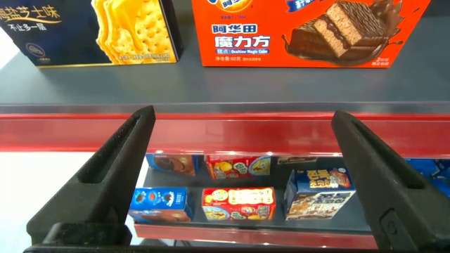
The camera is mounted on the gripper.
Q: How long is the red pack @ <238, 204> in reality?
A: About 14.8 cm
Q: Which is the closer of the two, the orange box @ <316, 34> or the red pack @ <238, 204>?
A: The orange box
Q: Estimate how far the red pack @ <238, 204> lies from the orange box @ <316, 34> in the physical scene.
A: About 35.6 cm
